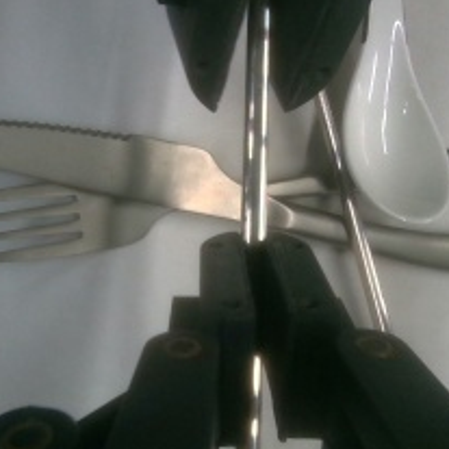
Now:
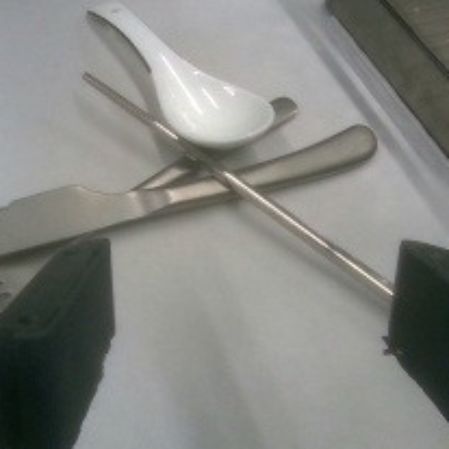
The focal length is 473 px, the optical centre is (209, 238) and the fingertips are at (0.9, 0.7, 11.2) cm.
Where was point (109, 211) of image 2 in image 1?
[220, 199]
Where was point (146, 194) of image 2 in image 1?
[267, 200]
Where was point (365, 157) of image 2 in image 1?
out of view
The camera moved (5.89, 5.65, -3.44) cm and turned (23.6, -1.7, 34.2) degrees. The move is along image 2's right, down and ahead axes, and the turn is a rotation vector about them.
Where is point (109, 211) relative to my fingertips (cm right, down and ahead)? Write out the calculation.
In image 1: (220, 199)
Lens distortion: small
Corrected for the turn = (220, 199) rotated by (-23.6, 1.7, -34.2) degrees = (268, 384)
Shift in y = 384 - 211 = 173 px
Pixels from centre = 384 - 238 = 146 px
Depth = (focal length * move down - pixels from centre * move ahead) / shift = (473 * 5.65 - 146 * (-3.44)) / 173 = (2672.45 - (-502.24)) / 173 = 3174.69 / 173 = 18.4 cm
Right of the camera = (x - centre x) * depth / focal length = (109 - 209) * 18.4 / 473 = -3.9 cm
Down from the camera = (y - centre y) * depth / focal length = (211 - 238) * 18.4 / 473 = -1.1 cm
Offset = (right, down, depth) - fingertips = (-3.9, -1.1, 18.4) - (0.9, 0.7, 11.2) = (-4.8, -1.8, 7.2) cm
Between the fingers? no
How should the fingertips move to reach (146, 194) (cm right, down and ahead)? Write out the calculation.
In image 1: (267, 200)
Lens distortion: small
Corrected for the turn = (267, 200) rotated by (-23.6, 1.7, -34.2) degrees = (309, 356)
Shift in x = 309 - 146 = 163 px
Pixels from centre = 309 - 209 = 100 px
Depth = (focal length * move right - pixels from centre * move ahead) / shift = (473 * 5.89 - 100 * (-3.44)) / 163 = (2785.97 - (-344)) / 163 = 3129.97 / 163 = 19.2 cm
Right of the camera = (x - centre x) * depth / focal length = (146 - 209) * 19.2 / 473 = -2.6 cm
Down from the camera = (y - centre y) * depth / focal length = (194 - 238) * 19.2 / 473 = -1.8 cm
Offset = (right, down, depth) - fingertips = (-2.6, -1.8, 19.2) - (0.9, 0.7, 11.2) = (-3.5, -2.5, 8.0) cm
Between the fingers? no
